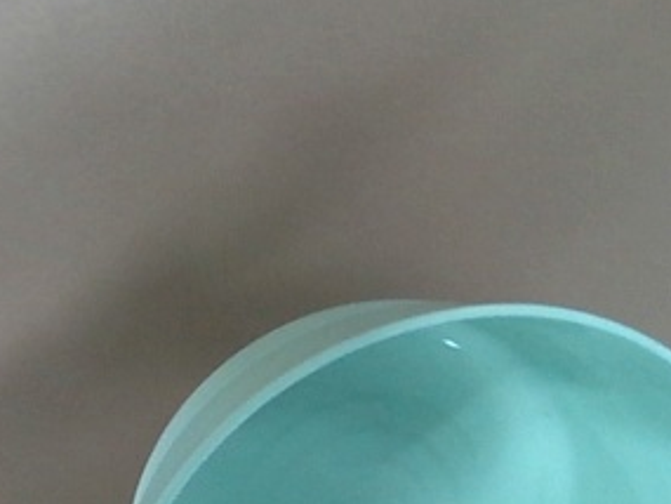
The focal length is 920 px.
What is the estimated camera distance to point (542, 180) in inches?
11.79

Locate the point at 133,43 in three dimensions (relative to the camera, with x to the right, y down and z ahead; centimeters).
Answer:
(-5.7, -5.9, 25.3)

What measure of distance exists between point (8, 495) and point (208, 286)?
9.9 centimetres

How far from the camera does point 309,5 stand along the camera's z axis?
10.36 inches

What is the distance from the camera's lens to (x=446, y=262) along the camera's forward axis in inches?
11.82

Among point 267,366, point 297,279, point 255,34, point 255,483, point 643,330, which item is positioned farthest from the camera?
point 643,330

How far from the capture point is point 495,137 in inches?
11.45

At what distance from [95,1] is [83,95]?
0.026 meters

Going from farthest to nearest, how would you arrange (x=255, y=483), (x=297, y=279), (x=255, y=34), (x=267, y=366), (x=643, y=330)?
(x=643, y=330), (x=297, y=279), (x=255, y=34), (x=255, y=483), (x=267, y=366)

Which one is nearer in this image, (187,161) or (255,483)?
(255,483)

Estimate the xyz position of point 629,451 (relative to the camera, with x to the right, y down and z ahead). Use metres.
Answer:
(0.061, 0.042, 0.205)

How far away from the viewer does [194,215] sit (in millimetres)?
274

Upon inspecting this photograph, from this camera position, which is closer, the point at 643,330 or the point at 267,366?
the point at 267,366

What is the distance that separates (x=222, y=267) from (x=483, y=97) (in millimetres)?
94

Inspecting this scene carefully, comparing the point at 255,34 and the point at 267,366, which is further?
the point at 255,34

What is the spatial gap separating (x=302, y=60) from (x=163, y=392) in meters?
0.113

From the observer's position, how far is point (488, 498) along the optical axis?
23.5 cm

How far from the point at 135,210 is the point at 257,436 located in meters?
0.080

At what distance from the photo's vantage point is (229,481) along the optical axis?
23.1cm

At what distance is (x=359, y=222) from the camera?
289 mm

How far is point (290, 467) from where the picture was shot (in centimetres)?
23.8

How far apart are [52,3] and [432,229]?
13.4 cm

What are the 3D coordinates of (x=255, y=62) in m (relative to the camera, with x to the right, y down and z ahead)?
(-0.024, -0.055, 0.264)
